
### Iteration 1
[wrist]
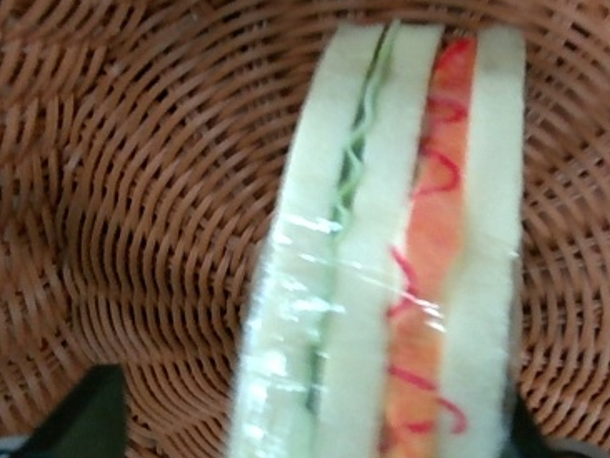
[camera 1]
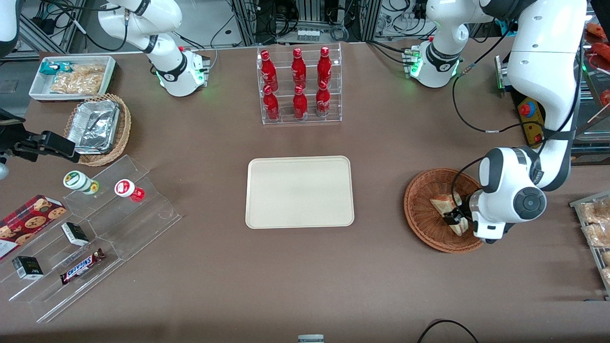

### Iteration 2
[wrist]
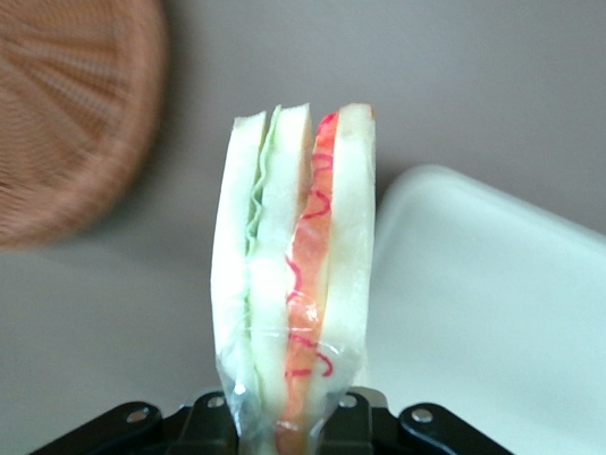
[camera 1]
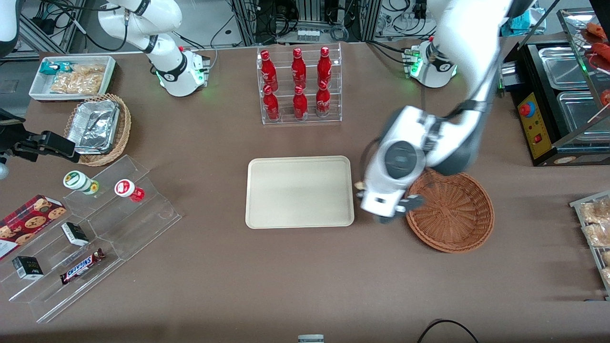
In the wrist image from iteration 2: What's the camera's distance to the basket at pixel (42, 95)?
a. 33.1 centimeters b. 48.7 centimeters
a.
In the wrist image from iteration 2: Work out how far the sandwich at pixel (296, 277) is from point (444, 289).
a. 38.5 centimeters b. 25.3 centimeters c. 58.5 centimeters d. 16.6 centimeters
b.
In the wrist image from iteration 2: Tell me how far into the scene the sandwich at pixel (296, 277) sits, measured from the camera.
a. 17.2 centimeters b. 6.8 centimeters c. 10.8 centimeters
c.
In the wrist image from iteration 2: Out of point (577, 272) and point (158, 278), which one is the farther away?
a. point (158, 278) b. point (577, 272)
a.
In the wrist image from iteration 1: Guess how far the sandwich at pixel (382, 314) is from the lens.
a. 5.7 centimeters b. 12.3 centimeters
b.
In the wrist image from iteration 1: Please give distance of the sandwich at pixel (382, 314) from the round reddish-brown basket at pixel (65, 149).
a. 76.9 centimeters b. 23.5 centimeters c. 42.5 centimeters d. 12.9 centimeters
d.
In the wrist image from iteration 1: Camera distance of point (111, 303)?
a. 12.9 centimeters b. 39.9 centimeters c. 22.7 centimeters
c.
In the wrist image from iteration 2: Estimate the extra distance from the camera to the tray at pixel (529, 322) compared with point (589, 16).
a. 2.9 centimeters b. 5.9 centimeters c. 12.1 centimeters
b.
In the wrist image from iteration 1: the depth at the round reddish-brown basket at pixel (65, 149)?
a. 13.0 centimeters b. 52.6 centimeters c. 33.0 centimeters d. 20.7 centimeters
d.
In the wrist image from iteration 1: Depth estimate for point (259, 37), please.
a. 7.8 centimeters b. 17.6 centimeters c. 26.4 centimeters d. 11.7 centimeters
b.
